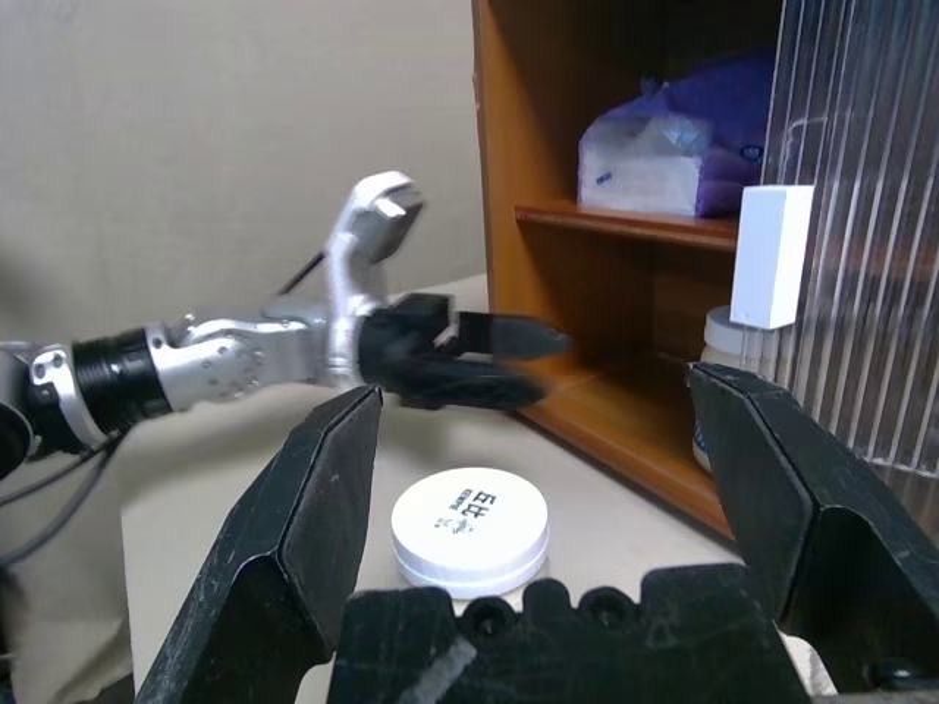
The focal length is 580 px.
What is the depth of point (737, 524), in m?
0.090
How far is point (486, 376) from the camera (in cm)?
28.2
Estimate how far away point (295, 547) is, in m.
0.070
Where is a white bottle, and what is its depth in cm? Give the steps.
Pixel: (471, 524)
Opposite edges: (393, 545), (548, 534)
Size in pixels = √((548 − 393)² + (545 − 534)²) = 155 px
Real size ≈ 4.9 cm
Depth = focal length × real size ÷ size in pixels = 580 × 4.9 ÷ 155 = 18.3 cm
